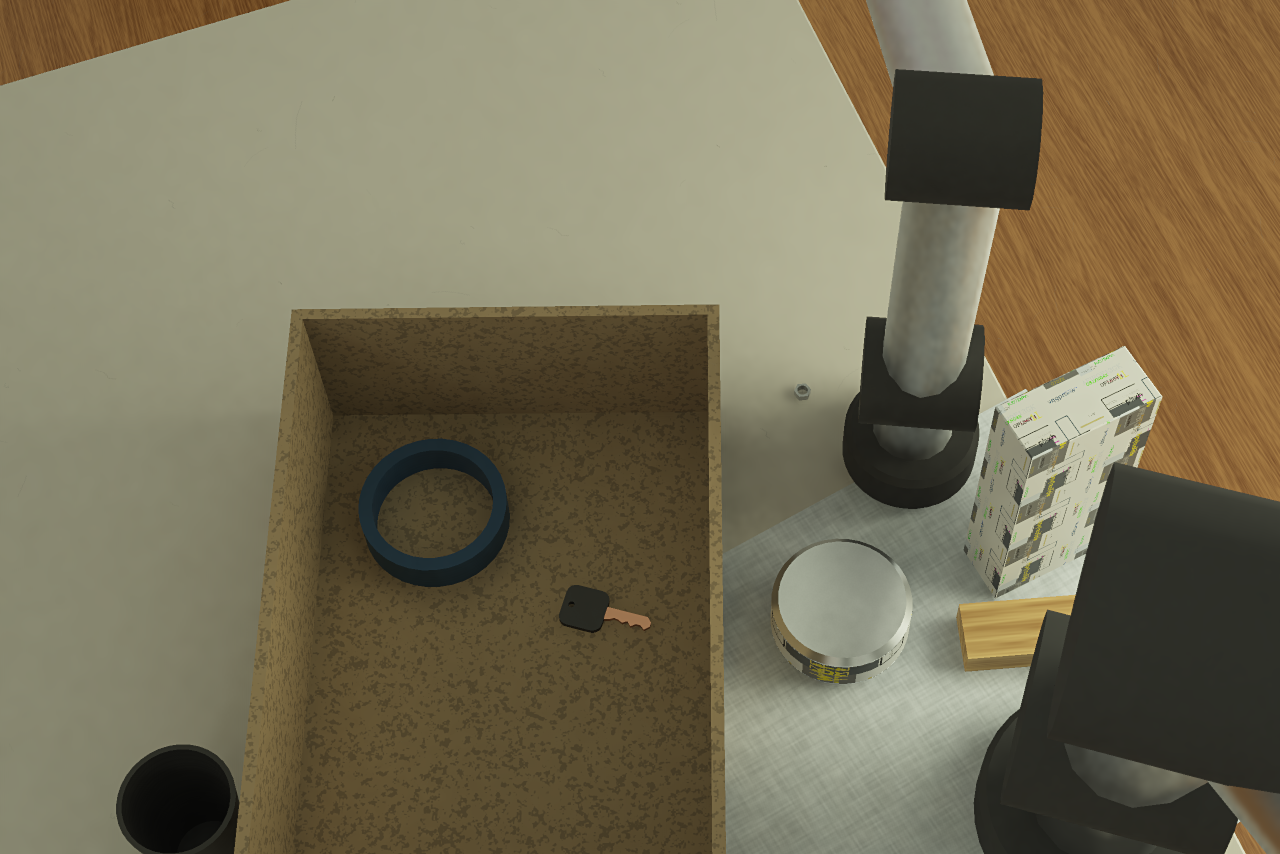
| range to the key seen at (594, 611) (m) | 1.31 |
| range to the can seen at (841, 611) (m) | 1.27 |
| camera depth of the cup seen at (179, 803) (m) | 1.23 |
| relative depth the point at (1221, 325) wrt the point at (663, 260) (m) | 0.92 |
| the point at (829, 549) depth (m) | 1.29 |
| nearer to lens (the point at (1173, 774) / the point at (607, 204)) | point at (1173, 774) |
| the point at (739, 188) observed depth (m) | 1.47 |
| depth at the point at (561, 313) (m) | 1.28 |
